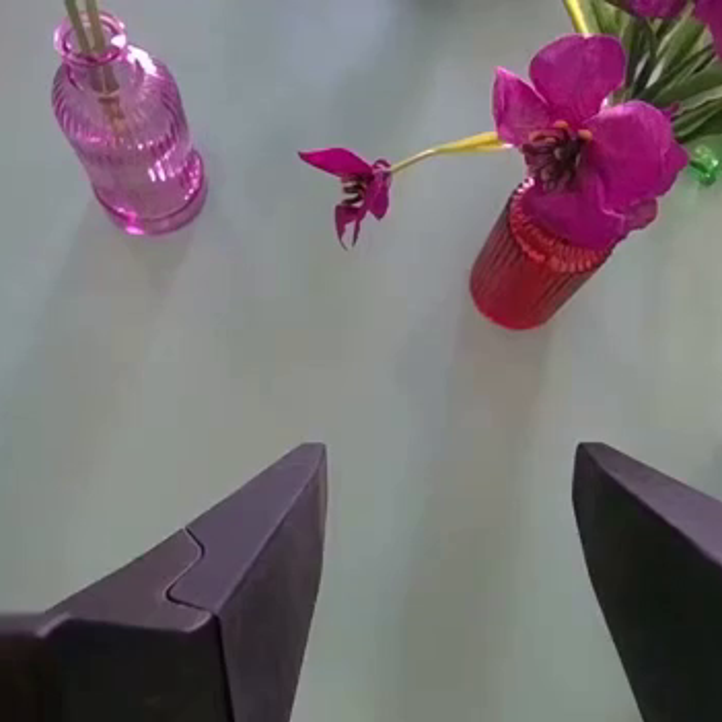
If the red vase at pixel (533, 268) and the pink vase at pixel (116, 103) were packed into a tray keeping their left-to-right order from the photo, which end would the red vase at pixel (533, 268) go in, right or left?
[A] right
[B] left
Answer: [A]
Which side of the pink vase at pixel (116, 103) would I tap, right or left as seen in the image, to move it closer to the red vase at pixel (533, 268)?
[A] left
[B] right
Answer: [A]
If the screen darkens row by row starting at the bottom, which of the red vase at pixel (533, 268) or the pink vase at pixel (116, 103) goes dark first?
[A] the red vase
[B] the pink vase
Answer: [A]
